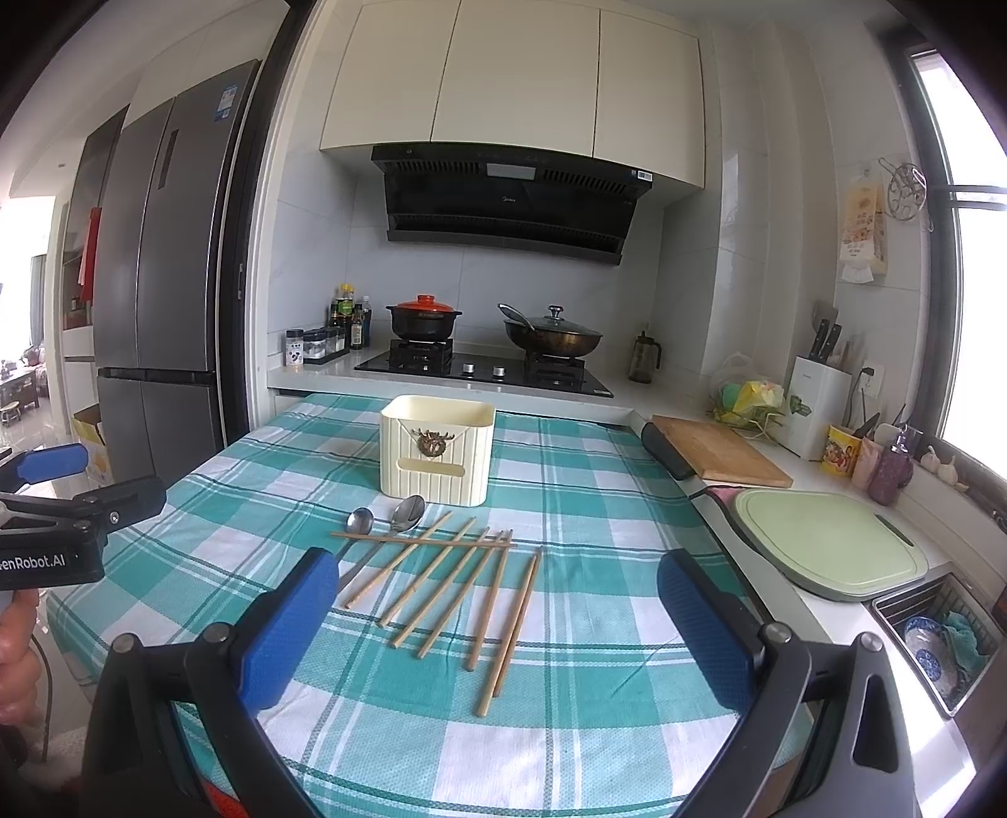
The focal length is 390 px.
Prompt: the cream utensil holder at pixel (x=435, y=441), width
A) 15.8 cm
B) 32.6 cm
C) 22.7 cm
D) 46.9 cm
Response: A

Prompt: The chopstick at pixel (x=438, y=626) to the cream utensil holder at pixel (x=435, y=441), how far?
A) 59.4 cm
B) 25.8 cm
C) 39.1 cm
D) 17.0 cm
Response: B

